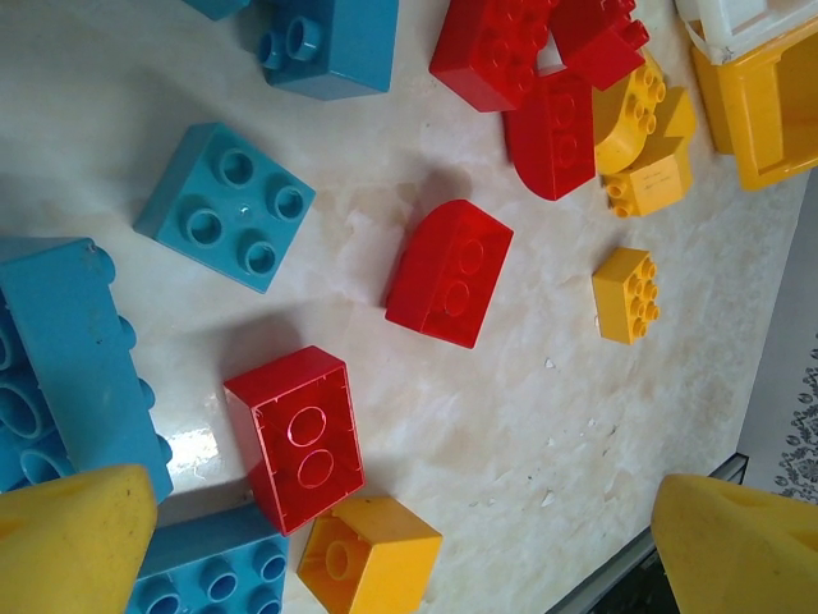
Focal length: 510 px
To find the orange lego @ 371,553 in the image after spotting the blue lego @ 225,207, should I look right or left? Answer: right
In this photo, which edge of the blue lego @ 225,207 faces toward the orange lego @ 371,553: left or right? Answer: right
